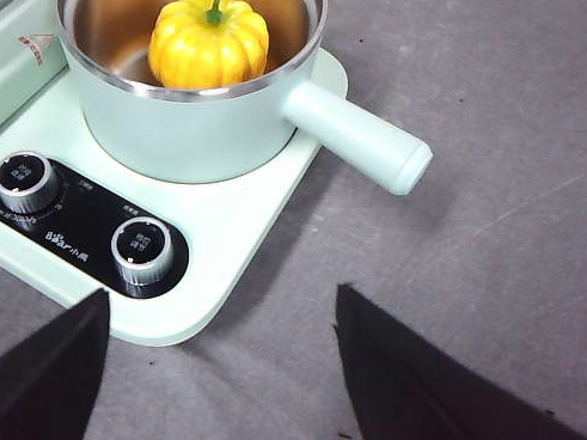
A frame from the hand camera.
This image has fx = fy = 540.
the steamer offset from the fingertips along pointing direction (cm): 18.2
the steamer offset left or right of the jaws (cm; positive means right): -2.5
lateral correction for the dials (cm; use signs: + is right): -4.4
